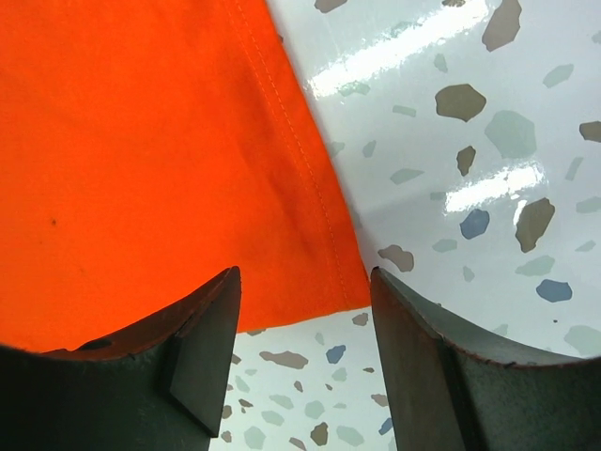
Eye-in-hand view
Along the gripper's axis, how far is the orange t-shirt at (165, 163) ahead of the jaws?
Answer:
About 3.2in.
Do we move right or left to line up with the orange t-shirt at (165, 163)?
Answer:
Left.
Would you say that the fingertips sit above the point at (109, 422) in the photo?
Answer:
Yes.
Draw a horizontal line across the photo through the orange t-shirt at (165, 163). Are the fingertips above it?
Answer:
No.
